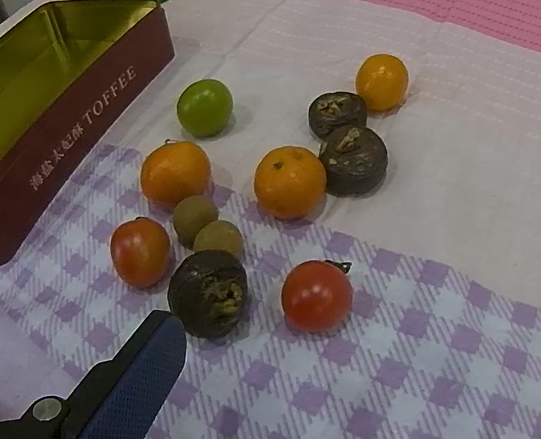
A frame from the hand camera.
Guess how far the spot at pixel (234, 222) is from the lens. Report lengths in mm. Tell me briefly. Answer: Seen from the camera, the spot at pixel (234, 222) lies at a depth of 246 mm.
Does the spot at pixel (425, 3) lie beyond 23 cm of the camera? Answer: Yes
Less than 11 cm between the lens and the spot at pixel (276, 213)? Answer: No
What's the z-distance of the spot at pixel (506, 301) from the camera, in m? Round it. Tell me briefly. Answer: The depth of the spot at pixel (506, 301) is 0.19 m.
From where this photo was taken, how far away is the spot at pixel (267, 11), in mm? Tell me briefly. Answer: Relative to the camera, the spot at pixel (267, 11) sits at a depth of 389 mm.
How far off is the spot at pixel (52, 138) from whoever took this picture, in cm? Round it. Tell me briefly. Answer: From where the picture was taken, the spot at pixel (52, 138) is about 26 cm away.
